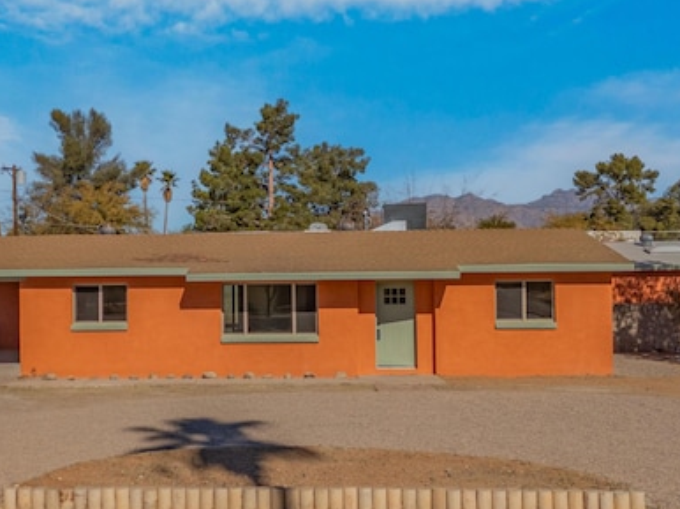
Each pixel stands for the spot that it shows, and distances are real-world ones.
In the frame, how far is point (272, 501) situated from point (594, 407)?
813 cm

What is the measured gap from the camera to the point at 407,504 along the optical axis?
7.37m

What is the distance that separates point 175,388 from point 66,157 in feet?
145

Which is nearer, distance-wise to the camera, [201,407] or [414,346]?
[201,407]

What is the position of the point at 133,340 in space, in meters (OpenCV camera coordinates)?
(-4.79, 2.00, 17.25)

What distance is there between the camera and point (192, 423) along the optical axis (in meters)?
11.9

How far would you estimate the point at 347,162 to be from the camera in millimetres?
53097

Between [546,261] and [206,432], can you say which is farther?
[546,261]

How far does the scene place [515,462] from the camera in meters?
9.44

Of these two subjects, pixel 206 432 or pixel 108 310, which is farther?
pixel 108 310

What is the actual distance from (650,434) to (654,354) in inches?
513

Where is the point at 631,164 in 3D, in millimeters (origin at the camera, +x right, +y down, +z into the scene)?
(18134, -5641, 49800)

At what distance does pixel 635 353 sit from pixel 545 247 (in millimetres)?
7262

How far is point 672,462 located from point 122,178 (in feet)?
168

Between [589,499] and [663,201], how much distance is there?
45684 millimetres

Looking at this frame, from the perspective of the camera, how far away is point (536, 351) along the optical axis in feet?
59.6

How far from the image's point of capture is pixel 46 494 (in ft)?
23.6

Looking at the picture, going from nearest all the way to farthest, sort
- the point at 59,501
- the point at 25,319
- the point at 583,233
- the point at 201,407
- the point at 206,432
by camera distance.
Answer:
the point at 59,501 < the point at 206,432 < the point at 201,407 < the point at 25,319 < the point at 583,233

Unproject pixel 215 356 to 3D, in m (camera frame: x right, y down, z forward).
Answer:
(-2.86, 2.35, 17.33)

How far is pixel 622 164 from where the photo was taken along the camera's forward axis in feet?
164

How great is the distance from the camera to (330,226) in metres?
50.0

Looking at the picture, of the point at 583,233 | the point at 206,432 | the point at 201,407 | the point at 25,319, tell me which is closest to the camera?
the point at 206,432

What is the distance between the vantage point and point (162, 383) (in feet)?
54.2
